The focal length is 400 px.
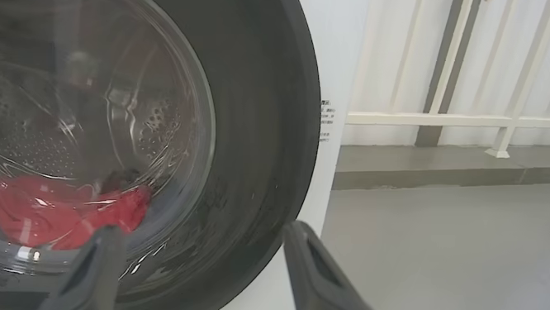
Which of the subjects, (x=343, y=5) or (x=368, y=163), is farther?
(x=368, y=163)

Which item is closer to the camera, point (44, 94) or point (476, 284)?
point (44, 94)

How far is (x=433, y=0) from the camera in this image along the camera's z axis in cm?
163.1

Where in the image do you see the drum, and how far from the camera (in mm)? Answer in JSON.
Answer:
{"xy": [35, 124], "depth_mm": 409}

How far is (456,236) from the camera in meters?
1.256

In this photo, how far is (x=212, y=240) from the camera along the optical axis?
1.326ft

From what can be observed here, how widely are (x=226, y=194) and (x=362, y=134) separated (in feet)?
4.679

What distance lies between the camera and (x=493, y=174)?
168.9 centimetres

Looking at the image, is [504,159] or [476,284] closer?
[476,284]

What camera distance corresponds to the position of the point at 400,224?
4.206 ft

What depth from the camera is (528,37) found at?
176.2 centimetres

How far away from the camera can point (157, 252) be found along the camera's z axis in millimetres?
414

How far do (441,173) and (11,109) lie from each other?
4.959 feet

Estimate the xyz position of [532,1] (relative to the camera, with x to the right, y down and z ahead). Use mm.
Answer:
(971, -580, 1705)

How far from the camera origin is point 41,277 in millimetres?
379

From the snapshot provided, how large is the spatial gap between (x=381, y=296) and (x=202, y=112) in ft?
2.368

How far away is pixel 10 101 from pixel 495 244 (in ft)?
4.214

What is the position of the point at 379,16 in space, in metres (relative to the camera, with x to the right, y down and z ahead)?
(0.358, -0.479, 1.512)
